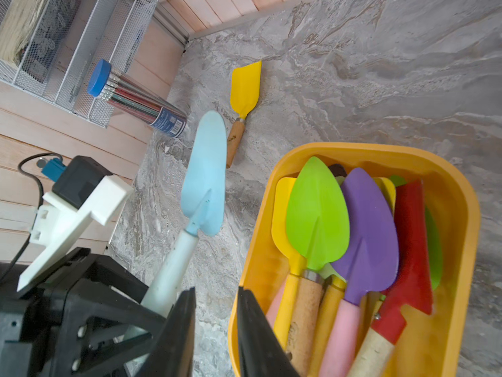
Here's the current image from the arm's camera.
### Are my finger tips less than 0.2 m off from the yellow shovel at pixel (245,86)? (Y/N)
N

